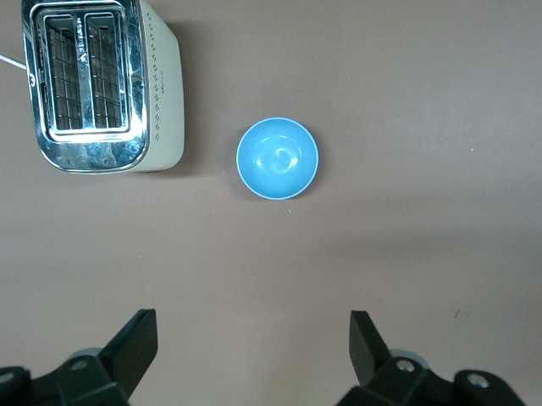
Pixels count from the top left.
- Forward distance along the tool axis, fingertips to the blue bowl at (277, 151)?
- 0.423 meters
- Sideways move to line up with the blue bowl, please.
- right by 0.016 meters
